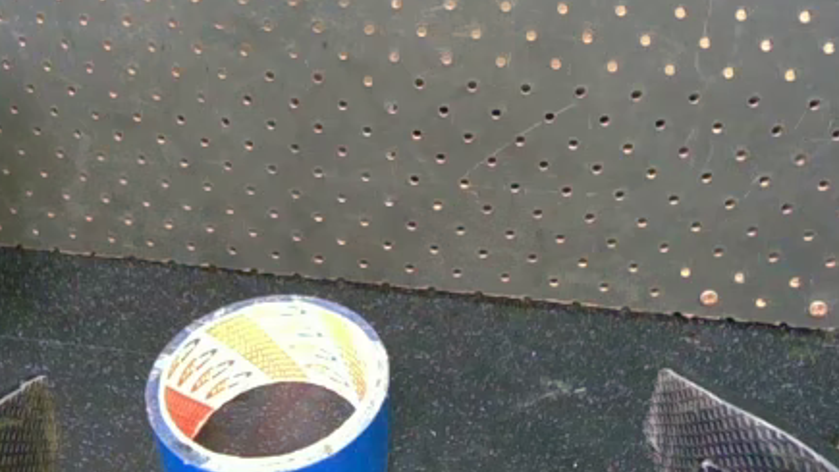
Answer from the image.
1. Which way should someone move the tape roll so it appears centred left-to-right in the photo, with the camera unchanged?
Options: right | left
right
2. With respect to the pegboard at 564,74, is the tape roll on the right or the left as seen in the photo?
Options: right | left
left
3. Hey, in this wrist-cam shot, is the tape roll down or up from the pegboard at 564,74?
Options: up | down
down
